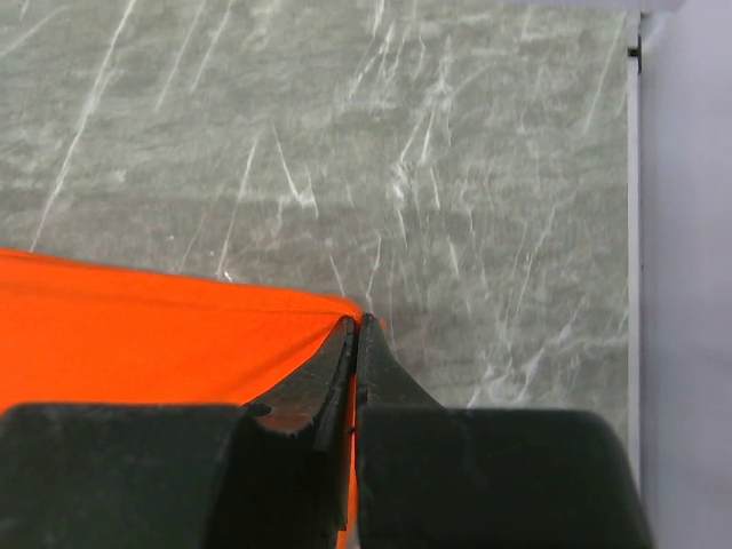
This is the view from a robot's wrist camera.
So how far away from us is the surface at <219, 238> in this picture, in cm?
28.0 centimeters
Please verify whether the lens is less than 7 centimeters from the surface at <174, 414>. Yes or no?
Yes
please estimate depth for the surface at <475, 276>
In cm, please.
27.9 centimeters
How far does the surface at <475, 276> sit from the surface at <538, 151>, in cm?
9.1 centimeters
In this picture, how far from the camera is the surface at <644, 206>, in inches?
11.2 inches
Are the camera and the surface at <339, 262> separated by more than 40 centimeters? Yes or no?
No
